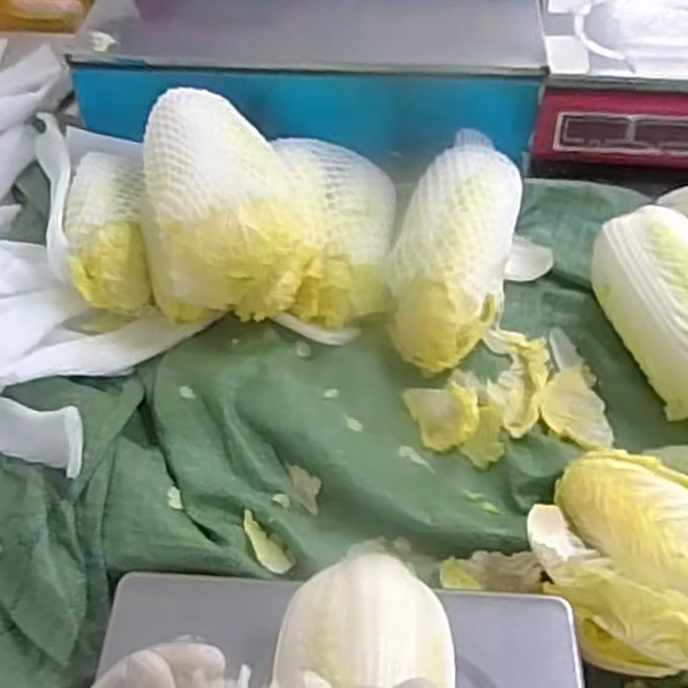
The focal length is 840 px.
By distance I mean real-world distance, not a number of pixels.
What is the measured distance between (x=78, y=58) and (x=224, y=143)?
231mm

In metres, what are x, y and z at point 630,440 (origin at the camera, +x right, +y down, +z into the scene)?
(0.251, 0.087, 0.755)

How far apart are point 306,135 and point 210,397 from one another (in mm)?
335

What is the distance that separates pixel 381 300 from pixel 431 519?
0.787ft

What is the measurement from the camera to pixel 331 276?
796mm

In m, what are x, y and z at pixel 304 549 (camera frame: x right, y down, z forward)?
(-0.031, 0.161, 0.646)

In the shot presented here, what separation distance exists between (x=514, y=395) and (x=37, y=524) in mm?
415

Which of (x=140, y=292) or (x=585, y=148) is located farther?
(x=585, y=148)

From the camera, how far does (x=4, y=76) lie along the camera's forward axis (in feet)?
3.784

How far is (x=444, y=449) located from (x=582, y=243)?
313 millimetres

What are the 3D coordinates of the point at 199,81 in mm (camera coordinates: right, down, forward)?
(-156, -279, 910)

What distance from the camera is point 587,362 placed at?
0.812 m

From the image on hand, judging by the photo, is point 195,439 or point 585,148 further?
point 585,148

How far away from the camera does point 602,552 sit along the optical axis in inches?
24.98

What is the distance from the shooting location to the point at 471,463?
728mm

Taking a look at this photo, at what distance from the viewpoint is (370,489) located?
683 mm

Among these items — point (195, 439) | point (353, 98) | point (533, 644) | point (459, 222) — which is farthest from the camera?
point (353, 98)

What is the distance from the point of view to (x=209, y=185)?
2.324 feet

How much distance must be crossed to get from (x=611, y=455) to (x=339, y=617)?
326 mm

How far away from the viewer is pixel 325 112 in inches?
36.21

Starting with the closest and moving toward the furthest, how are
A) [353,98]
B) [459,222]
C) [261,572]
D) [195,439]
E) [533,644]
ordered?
1. [533,644]
2. [261,572]
3. [195,439]
4. [459,222]
5. [353,98]

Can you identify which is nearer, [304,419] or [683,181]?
[304,419]

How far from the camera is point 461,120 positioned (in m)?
0.895
